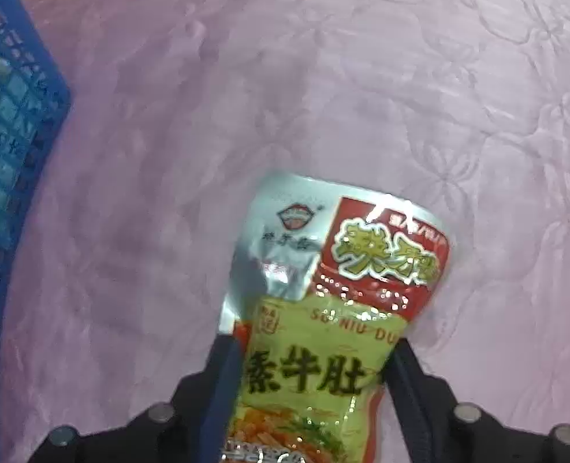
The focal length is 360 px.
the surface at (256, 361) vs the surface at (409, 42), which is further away The surface at (409, 42).
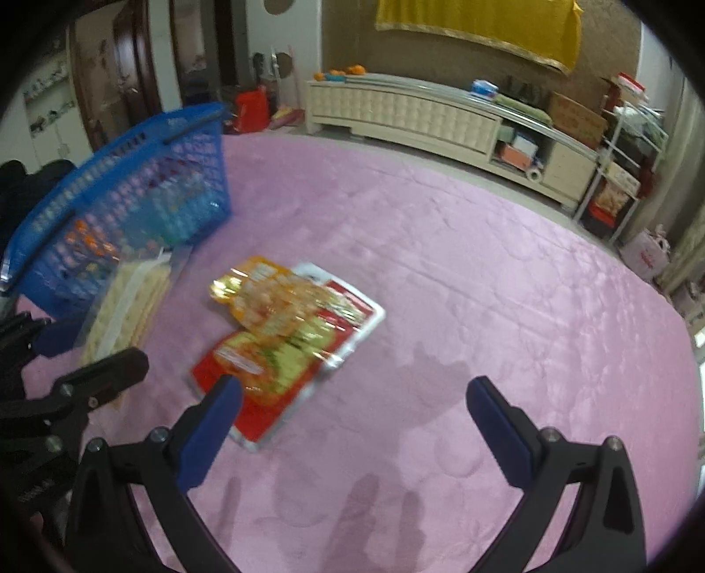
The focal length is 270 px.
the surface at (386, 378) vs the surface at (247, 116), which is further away The surface at (247, 116).
